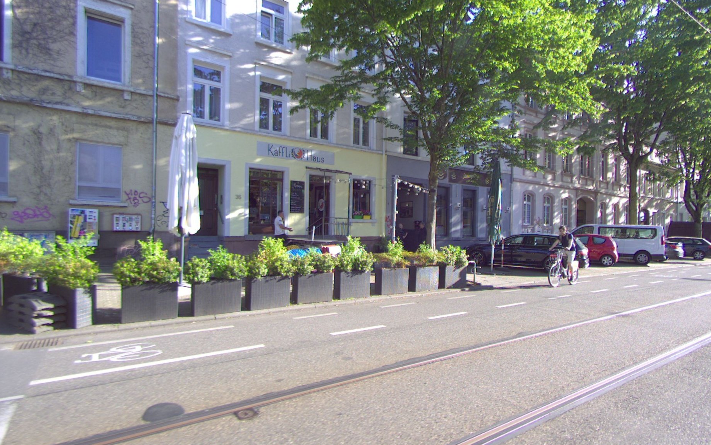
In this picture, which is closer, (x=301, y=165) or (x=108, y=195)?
(x=108, y=195)

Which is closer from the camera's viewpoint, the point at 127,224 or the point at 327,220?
the point at 127,224

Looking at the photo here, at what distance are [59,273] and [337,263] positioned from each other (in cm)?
488

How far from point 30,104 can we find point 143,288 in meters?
7.99

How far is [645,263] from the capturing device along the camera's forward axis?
59.9 feet

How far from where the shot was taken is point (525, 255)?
49.4 ft

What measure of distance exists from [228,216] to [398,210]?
9561 millimetres

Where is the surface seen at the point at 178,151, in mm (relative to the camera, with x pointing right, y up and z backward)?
(-3865, 1481, -8422)

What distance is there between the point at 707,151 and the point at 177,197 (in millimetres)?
30930

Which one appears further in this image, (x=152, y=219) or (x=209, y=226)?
(x=209, y=226)

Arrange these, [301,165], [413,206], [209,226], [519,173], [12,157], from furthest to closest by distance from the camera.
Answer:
1. [519,173]
2. [413,206]
3. [301,165]
4. [209,226]
5. [12,157]

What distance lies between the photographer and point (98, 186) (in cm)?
1154

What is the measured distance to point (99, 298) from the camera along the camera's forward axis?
7.44 metres

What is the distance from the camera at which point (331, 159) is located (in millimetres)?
15947

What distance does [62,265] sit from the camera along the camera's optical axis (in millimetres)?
5788

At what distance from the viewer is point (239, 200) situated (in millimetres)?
13842

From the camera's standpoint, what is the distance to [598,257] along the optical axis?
1818cm

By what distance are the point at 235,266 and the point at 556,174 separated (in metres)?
24.9

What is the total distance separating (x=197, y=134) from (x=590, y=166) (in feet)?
90.7

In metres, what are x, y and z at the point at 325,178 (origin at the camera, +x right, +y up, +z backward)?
(-1.13, 1.59, -14.42)

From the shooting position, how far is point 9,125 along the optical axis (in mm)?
10329

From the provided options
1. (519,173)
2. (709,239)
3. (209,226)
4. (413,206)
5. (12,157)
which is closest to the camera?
(12,157)

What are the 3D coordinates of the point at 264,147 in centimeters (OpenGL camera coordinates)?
(-340, 269, -1432)
